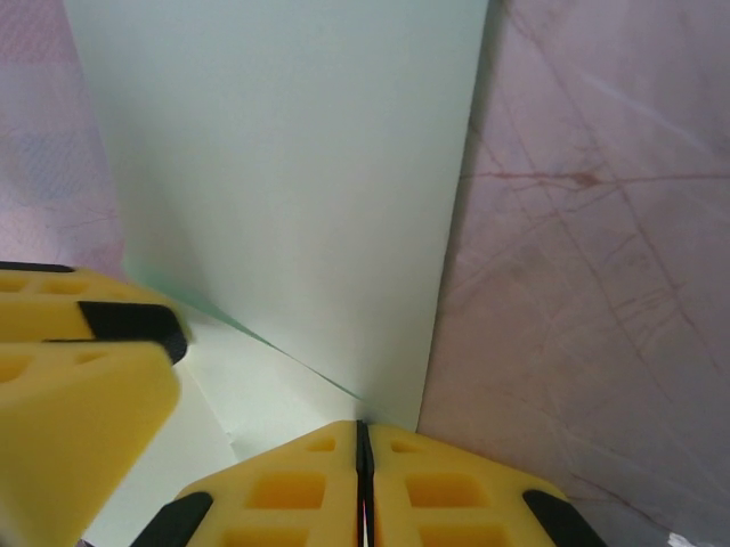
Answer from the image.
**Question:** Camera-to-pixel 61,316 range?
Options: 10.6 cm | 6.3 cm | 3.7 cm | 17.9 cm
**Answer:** 10.6 cm

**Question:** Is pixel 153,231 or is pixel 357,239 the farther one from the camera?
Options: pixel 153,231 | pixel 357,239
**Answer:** pixel 153,231

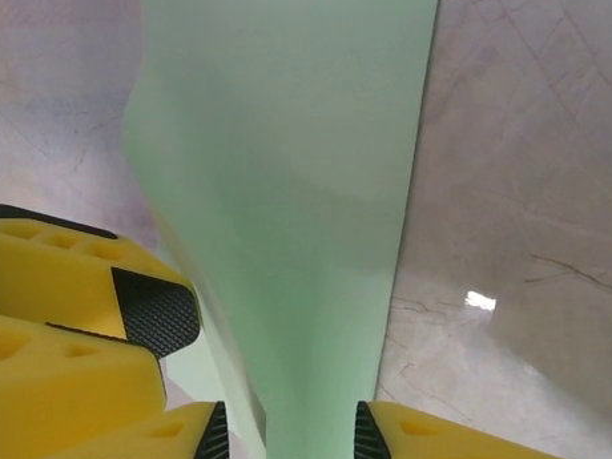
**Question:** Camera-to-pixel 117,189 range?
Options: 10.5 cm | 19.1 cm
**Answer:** 19.1 cm

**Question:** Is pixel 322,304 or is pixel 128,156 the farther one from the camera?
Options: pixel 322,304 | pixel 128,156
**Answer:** pixel 128,156

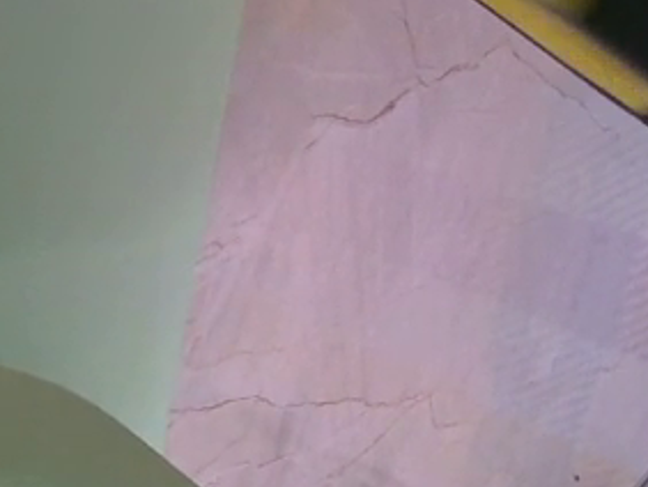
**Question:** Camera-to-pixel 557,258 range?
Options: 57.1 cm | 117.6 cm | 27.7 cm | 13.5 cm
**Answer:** 27.7 cm

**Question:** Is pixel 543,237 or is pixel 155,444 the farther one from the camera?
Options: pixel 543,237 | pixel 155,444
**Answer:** pixel 543,237

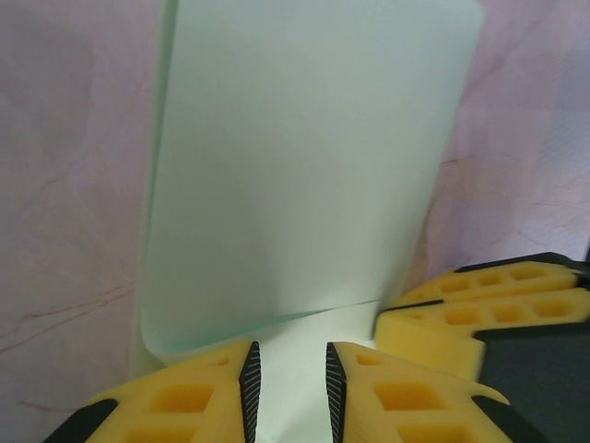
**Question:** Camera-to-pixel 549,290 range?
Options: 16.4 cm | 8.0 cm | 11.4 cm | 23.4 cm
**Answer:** 11.4 cm

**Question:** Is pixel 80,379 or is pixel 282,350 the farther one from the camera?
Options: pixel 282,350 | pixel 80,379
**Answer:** pixel 282,350

